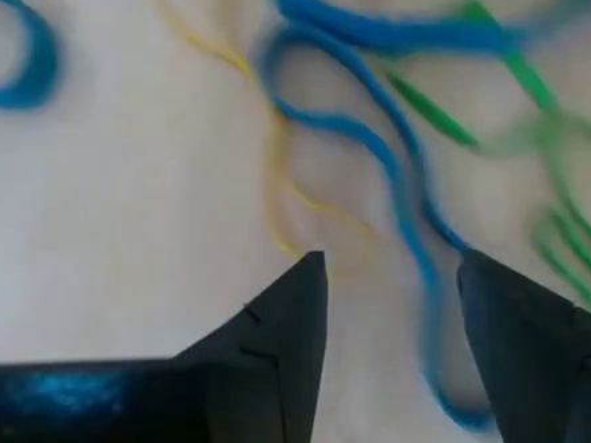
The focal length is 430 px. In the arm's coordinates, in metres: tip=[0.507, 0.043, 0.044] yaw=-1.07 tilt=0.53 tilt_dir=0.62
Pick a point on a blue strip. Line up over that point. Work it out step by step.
Blue strip: at (26, 91)
Where the gripper would land: (393, 276)
Gap right in the image ≈ -0.141 m
Gap up in the image ≈ 0.069 m
Image right, in the arm's axes = (cos(yaw), sin(yaw)) = (cos(-1.07), sin(-1.07)) = (0.480, -0.877)
Image up, in the arm's axes = (-sin(yaw), cos(yaw)) = (0.877, 0.480)
Move = gap right × image right + gap up × image up = -0.141 × (0.480, -0.877) + 0.069 × (0.877, 0.480) = (-0.007, 0.157) m
Goal = tip + move = (0.507, 0.043) + (-0.007, 0.157) = (0.500, 0.200) m
Distance to move = √((-0.007)² + 0.157²) = 0.157 m
Lined up before moving (within 0.02 m)? 0.157 ≥ 0.02, so no
